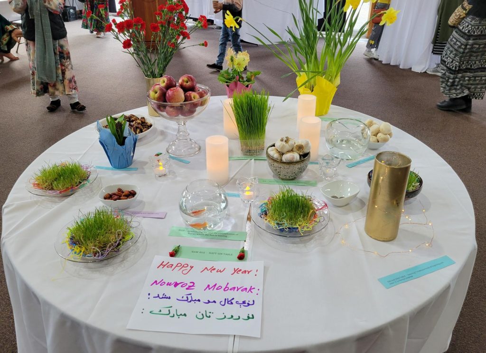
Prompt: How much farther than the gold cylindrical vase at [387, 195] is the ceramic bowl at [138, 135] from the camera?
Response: ~0.59 meters

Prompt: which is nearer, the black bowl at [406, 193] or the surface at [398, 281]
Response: The surface at [398, 281]

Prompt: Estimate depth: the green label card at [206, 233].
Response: ~1.50 meters

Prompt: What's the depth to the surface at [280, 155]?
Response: ~1.72 meters

